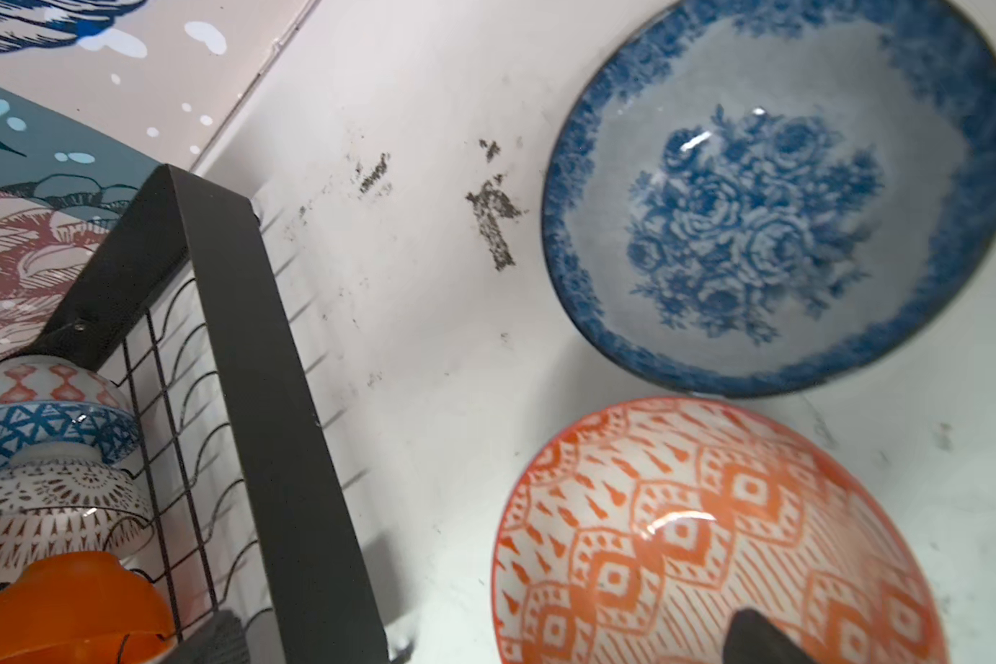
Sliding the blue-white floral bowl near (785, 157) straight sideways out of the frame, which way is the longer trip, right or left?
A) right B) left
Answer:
B)
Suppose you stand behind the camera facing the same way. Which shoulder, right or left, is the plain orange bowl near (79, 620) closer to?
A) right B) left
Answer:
B)
